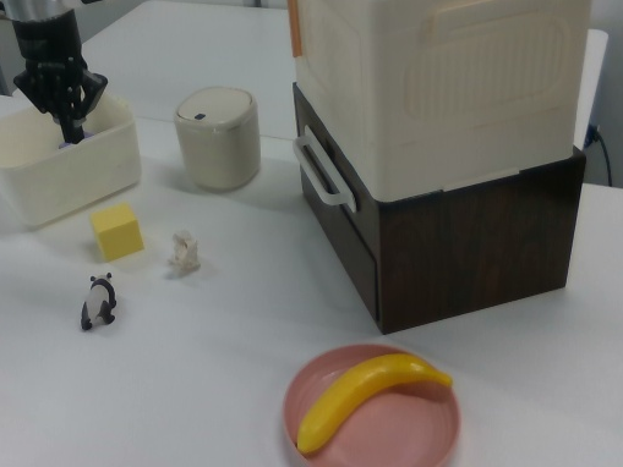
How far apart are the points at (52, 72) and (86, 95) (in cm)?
5.2
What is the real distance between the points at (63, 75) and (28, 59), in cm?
4.6
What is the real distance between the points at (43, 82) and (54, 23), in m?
0.087
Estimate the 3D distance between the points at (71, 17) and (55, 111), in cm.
13.1
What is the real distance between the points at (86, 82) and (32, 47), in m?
0.078
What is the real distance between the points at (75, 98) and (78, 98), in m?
0.008
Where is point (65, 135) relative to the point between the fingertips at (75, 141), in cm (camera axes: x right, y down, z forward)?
-1.0, -0.7, -1.4
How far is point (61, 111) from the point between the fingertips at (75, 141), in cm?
4.7
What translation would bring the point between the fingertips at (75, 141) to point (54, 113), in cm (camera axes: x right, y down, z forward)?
-2.1, -3.5, -2.9
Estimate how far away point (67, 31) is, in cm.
88.7
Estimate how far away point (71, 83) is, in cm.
92.2
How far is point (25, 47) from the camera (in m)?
0.887
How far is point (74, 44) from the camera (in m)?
0.899
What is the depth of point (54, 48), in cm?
88.2
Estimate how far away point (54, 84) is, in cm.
93.4
